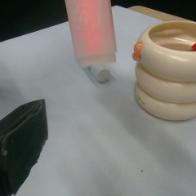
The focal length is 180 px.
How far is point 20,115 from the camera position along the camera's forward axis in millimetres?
73

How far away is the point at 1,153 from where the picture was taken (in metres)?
0.059

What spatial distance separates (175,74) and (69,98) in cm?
16.6

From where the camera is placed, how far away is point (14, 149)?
0.064 metres

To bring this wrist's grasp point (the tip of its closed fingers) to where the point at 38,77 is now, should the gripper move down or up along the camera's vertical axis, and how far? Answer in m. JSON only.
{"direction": "up", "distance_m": 0.045}

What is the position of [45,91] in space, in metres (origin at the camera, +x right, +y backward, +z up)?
(-0.087, -0.301, 0.010)

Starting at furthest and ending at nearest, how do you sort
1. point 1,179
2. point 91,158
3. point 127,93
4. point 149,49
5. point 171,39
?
point 127,93 > point 171,39 > point 91,158 > point 149,49 > point 1,179

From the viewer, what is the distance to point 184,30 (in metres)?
0.226

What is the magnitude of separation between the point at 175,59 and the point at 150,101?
2.63 inches

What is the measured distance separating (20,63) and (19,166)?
349mm

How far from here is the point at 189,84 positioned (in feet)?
0.588

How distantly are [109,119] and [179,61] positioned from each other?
11.8cm

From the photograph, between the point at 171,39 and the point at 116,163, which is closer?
the point at 116,163

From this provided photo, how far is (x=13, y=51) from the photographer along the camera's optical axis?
0.419 meters

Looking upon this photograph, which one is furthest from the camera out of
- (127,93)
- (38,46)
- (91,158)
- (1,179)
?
(38,46)

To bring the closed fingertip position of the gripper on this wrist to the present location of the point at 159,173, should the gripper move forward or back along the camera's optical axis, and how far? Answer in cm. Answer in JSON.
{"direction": "forward", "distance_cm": 7.1}

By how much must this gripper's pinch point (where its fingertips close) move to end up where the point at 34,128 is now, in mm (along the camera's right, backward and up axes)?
(-43, 36, -6)

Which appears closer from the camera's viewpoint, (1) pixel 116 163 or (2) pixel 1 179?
(2) pixel 1 179

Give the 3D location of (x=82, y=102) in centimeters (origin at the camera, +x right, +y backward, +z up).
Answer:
(-2.4, -27.3, -0.7)

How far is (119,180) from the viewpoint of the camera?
0.183 meters

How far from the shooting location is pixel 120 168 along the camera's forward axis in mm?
192

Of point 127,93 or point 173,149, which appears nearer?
point 173,149

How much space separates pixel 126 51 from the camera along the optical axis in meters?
0.369

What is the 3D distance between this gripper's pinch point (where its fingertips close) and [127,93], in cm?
16.7

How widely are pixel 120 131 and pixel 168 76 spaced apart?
0.303 feet

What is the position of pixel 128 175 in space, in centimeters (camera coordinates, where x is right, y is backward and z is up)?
(3.3, -18.6, -8.2)

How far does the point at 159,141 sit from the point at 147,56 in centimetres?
10.2
